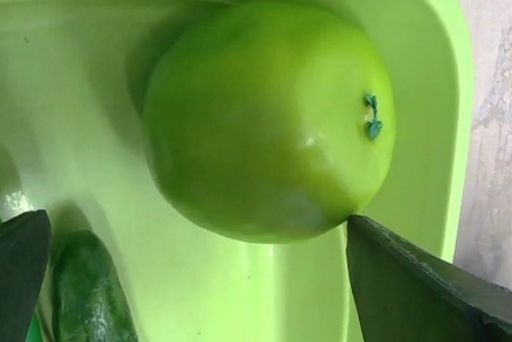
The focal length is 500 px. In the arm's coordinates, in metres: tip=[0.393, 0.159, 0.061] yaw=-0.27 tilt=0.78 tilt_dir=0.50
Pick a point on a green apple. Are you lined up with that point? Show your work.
Green apple: at (269, 119)
Spot straight below the gripper: (182, 213)
Gap right in the picture ≈ 0.014 m
Gap up in the picture ≈ 0.034 m
Picture right, in the arm's axes = (cos(yaw), sin(yaw)) = (cos(-0.27), sin(-0.27)) = (0.964, -0.267)
Picture up, in the arm's axes = (-sin(yaw), cos(yaw)) = (0.267, 0.964)
Move = gap right × picture right + gap up × picture up = 0.014 × (0.964, -0.267) + 0.034 × (0.267, 0.964) = (0.023, 0.029) m
Target = tip + move = (0.393, 0.159) + (0.023, 0.029) = (0.416, 0.188) m
Distance to move = √(0.023² + 0.029²) = 0.037 m
Lined up (within 0.02 m)? 0.037 ≥ 0.02, so no
